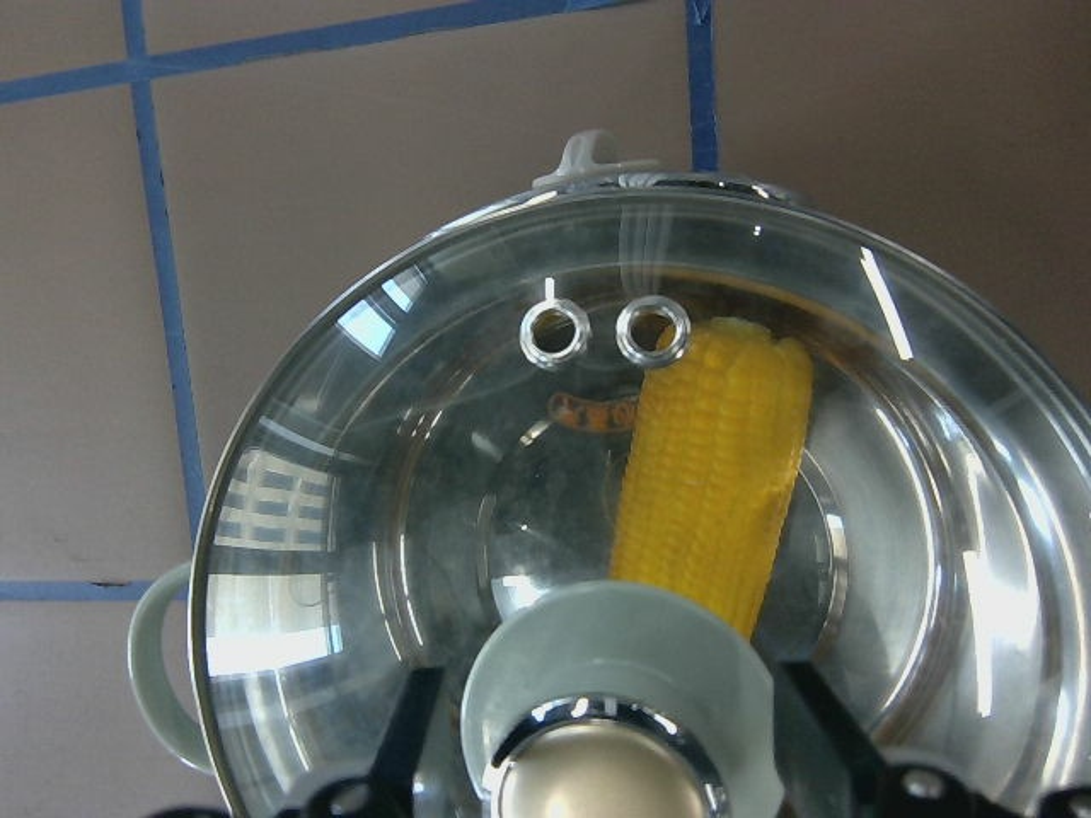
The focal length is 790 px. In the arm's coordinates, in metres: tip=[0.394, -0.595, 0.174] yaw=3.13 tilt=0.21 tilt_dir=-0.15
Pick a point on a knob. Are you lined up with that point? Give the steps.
Knob: at (599, 786)
Spot straight below the gripper: (609, 699)
Error right in the image ≈ 0.000 m
Error up in the image ≈ -0.008 m
Image right, in the arm's axes = (cos(yaw), sin(yaw)) = (cos(3.13), sin(3.13)) = (-1.000, 0.012)
Image up, in the arm's axes = (-sin(yaw), cos(yaw)) = (-0.012, -1.000)
Move = error right × image right + error up × image up = 0.000 × (-1.000, 0.012) + (-0.008) × (-0.012, -1.000) = (0.000, 0.008) m
New position = tip + move = (0.394, -0.595) + (0.000, 0.008) = (0.394, -0.587) m
Length of the move = √(0.000² + 0.008²) = 0.008 m
Lined up (within 0.02 m)? 0.008 < 0.02, so yes
